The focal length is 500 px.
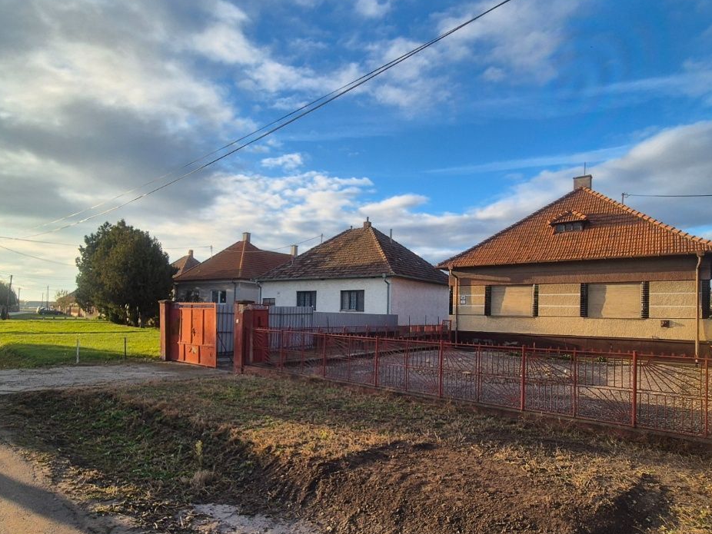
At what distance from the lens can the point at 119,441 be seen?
6778 millimetres

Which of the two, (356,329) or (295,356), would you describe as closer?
(295,356)

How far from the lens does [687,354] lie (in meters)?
18.5

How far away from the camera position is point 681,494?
198 inches

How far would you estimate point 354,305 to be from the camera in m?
25.5

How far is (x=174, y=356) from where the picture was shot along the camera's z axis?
1612 cm

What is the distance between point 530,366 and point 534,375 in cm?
41

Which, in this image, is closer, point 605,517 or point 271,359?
point 605,517

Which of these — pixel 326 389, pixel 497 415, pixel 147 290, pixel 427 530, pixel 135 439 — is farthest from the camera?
pixel 147 290

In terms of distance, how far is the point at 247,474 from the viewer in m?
5.48

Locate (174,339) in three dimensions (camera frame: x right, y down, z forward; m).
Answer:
(-6.18, 2.52, 16.32)

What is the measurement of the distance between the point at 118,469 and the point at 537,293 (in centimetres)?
1865

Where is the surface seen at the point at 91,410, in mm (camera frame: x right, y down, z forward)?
(-4772, 2619, 8466)

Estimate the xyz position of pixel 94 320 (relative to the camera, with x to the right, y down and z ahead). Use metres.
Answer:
(-22.96, 4.80, 41.86)

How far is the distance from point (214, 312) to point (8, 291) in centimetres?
7104

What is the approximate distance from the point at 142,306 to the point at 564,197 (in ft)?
87.3

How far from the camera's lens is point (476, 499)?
14.6ft

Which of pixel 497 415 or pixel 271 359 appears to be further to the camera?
pixel 271 359

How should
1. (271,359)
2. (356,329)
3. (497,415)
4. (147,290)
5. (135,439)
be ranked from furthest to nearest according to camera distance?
1. (147,290)
2. (356,329)
3. (271,359)
4. (497,415)
5. (135,439)

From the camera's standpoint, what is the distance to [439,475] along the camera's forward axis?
5.09m

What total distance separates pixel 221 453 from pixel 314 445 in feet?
4.06

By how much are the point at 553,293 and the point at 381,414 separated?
47.8 feet

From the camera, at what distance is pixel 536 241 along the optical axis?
21817mm
